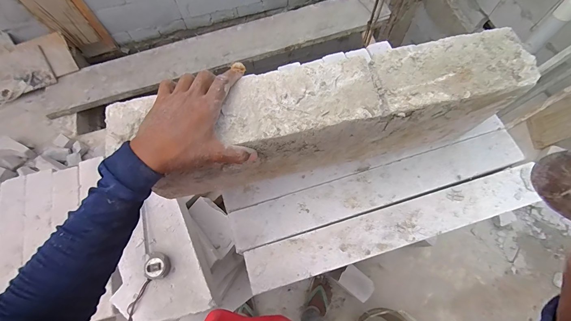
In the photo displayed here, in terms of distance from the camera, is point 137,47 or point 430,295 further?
point 137,47

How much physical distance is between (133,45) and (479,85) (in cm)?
221.6

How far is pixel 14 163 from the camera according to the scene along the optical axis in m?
1.590

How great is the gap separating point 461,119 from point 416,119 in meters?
0.117

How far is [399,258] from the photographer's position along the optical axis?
137.4 cm

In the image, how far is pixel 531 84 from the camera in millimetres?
383

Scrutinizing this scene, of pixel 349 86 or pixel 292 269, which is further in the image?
pixel 292 269

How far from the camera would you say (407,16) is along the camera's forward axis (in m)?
2.438

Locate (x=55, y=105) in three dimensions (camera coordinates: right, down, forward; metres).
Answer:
(-1.417, -0.338, 1.701)

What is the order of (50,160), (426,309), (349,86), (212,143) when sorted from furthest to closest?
1. (50,160)
2. (426,309)
3. (349,86)
4. (212,143)

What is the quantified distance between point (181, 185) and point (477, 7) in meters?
2.259

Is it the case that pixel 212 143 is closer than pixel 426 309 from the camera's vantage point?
Yes

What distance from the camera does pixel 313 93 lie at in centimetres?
37.9

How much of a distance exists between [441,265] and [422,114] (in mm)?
1295

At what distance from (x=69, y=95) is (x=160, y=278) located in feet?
5.252

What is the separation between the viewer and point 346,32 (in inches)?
69.25

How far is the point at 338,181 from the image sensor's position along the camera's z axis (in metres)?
0.542

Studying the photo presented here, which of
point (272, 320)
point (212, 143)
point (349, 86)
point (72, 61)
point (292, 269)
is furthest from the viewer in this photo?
point (72, 61)

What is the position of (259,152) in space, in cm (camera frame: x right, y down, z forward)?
(-3.7, -1.1, 39.5)

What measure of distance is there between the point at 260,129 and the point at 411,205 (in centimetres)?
33.7

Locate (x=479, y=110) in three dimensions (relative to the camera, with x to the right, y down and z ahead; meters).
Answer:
(0.309, -0.080, 0.439)

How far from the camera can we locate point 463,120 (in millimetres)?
466

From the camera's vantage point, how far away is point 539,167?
0.573 ft
